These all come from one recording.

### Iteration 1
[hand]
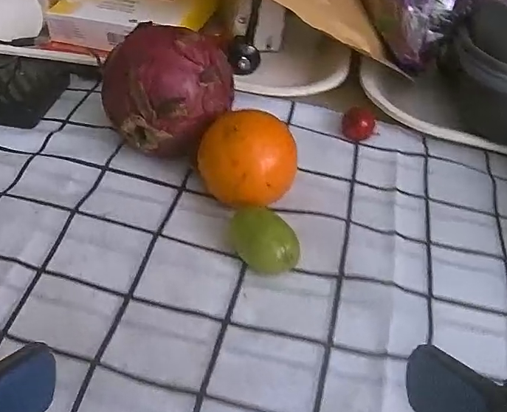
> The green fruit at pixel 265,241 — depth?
25.9 cm
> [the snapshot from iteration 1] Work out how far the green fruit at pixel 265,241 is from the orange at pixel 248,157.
4.3 cm

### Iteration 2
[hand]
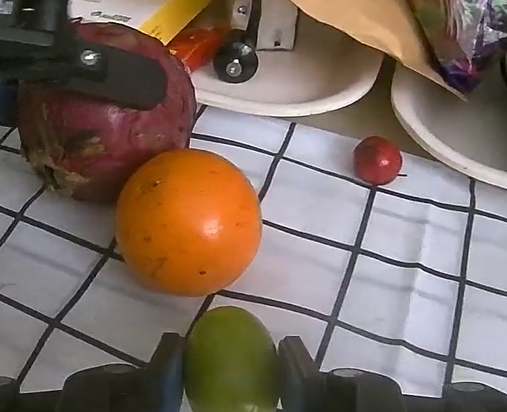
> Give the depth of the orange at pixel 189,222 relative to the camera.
17.7 cm
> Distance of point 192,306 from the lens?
20.2 cm
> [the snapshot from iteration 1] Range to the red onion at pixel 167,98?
28.3 cm
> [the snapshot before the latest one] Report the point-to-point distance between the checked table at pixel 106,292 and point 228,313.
5.8 cm
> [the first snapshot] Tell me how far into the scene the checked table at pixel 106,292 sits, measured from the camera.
25.0 cm
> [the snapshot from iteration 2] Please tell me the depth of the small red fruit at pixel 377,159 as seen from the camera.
24.4 cm
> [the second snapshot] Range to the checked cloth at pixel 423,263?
21.9 cm
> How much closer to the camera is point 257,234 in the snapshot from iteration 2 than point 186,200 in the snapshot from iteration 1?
11.0 cm
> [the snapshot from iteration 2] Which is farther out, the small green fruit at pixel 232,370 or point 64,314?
point 64,314
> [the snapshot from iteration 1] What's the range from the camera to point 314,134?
35.8 cm
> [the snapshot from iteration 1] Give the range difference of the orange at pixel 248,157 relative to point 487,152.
-9.2 cm
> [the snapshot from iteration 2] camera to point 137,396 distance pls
9.5 cm
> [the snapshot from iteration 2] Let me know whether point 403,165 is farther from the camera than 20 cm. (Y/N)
Y
